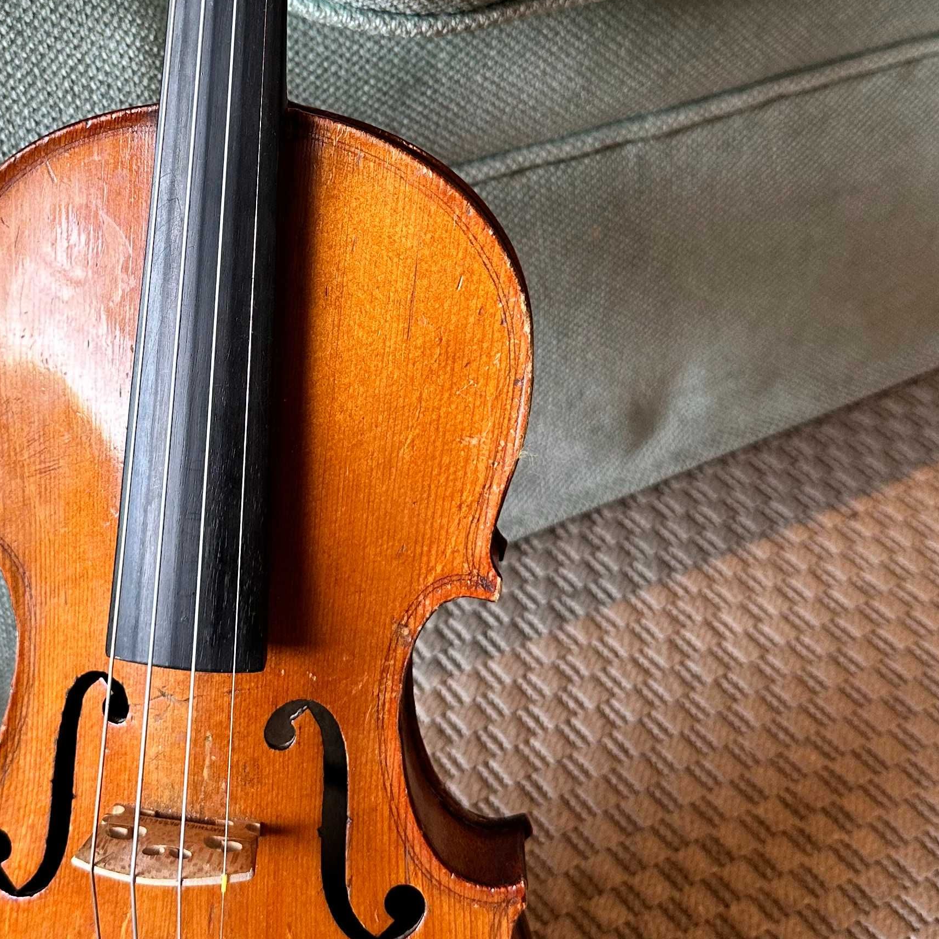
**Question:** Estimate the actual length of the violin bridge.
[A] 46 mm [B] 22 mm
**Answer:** A

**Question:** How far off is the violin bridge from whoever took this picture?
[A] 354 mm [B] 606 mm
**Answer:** B

